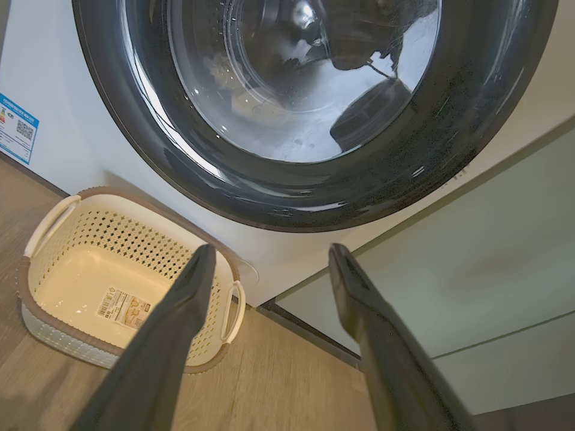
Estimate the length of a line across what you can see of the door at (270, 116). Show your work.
Physical size ≈ 47.1 cm
Edges: (111, 116), (508, 116)
Apparent size = 508 - 111 = 397 px
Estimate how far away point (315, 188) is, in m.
0.409
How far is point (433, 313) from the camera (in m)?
0.598
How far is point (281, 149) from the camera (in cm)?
41.8
